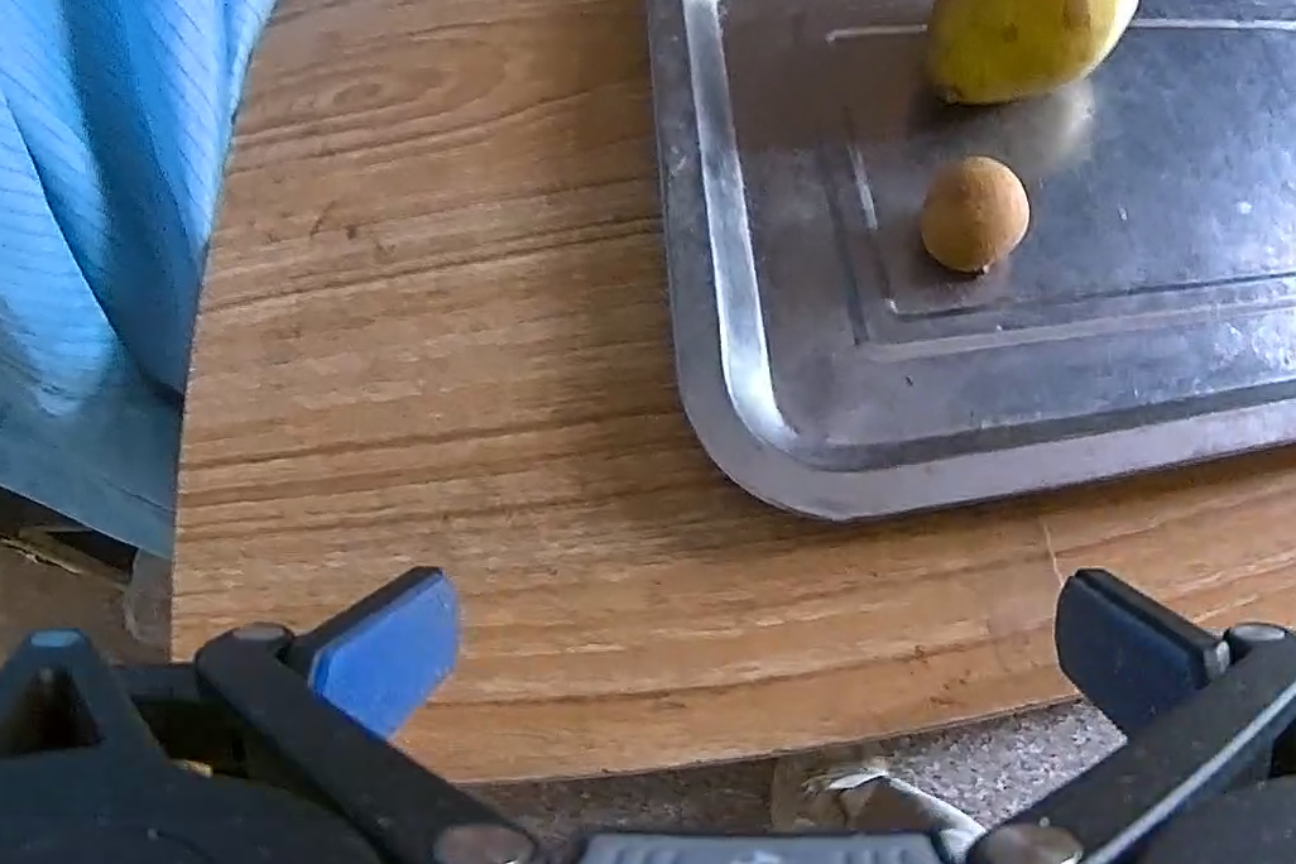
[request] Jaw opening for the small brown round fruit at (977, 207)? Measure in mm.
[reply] 31 millimetres
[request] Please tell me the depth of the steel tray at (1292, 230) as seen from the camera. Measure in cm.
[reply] 25.0 centimetres
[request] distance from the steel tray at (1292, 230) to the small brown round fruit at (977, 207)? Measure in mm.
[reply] 111 millimetres
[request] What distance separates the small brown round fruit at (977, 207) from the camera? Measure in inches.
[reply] 8.9 inches
